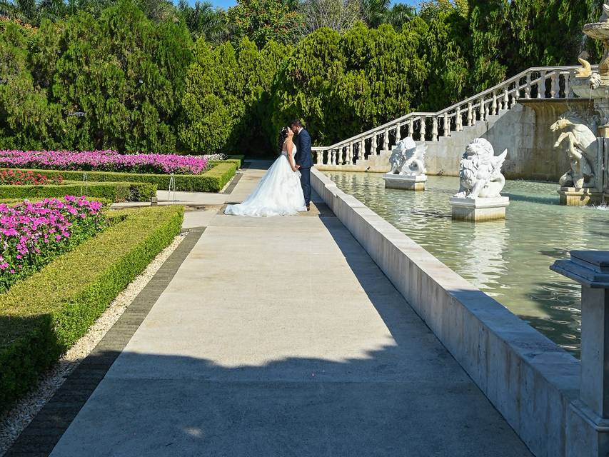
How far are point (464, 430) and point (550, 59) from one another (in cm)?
2401

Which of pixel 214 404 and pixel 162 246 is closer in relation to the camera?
pixel 214 404

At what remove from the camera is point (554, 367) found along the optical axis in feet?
13.1

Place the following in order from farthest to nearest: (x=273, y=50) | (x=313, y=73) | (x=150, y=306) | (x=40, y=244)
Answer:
1. (x=273, y=50)
2. (x=313, y=73)
3. (x=40, y=244)
4. (x=150, y=306)

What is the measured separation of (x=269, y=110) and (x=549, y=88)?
12.4 meters

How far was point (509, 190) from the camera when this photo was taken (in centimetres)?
2016

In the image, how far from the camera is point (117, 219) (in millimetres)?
12357

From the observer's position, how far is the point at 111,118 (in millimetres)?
31925

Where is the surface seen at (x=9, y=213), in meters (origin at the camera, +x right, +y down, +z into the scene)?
(-3.60, -0.18, 9.28)

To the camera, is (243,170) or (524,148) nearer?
(524,148)

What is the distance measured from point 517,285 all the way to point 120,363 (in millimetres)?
4154

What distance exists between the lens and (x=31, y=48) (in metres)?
34.1

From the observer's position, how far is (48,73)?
32547 mm

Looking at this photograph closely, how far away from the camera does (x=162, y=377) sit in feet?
17.5

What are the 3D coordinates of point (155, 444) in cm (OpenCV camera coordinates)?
(-83, 120, 423)

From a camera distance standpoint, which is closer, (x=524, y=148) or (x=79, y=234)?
(x=79, y=234)

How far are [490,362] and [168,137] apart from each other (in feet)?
98.3

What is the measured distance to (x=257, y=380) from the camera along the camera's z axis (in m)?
5.29

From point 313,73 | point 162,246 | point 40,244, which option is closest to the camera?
point 40,244

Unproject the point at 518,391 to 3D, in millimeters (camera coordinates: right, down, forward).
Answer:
(1203, 916, 4257)

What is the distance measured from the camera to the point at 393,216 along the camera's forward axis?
537 inches

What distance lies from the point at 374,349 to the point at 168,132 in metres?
28.6

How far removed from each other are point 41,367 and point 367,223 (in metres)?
6.12
